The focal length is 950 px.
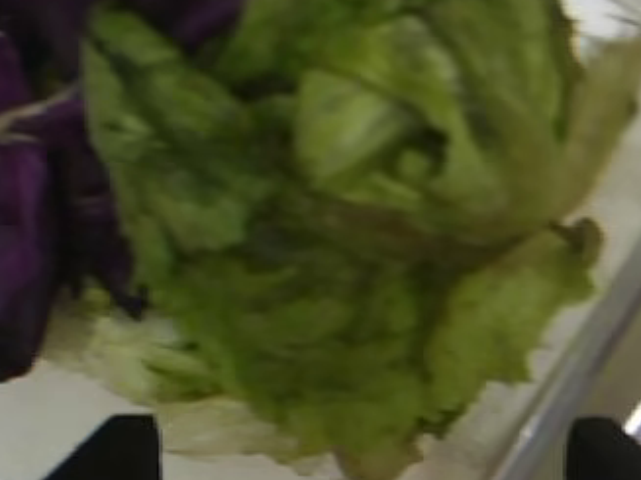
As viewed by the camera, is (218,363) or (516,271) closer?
(516,271)

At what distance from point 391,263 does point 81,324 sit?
0.243ft

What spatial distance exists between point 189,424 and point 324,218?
0.197ft

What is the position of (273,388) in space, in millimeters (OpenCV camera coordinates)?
(-9, 28, 179)

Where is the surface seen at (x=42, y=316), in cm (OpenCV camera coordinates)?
(-5.5, 1.5, 19.4)

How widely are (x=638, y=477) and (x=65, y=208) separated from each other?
12.9 centimetres

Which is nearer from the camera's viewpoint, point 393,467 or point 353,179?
point 353,179

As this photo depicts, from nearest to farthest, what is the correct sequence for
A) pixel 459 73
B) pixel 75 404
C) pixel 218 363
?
1. pixel 459 73
2. pixel 218 363
3. pixel 75 404

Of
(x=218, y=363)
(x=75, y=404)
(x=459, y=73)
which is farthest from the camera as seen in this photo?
(x=75, y=404)

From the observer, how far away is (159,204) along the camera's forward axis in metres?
0.165

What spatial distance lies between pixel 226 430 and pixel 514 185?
8.0 centimetres

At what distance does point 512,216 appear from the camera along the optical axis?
0.157 meters

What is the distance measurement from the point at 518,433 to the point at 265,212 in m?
0.085

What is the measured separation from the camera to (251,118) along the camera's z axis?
16.4 cm

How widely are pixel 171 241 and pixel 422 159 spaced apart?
0.155 feet

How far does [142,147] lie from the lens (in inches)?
6.52

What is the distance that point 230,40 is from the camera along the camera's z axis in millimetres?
165

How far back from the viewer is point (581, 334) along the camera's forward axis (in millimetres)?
199

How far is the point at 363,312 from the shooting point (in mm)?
165

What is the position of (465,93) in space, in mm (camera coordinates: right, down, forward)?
(23, -23, 149)

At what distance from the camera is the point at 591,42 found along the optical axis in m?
0.177

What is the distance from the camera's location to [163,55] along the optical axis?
0.161 meters

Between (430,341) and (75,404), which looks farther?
(75,404)
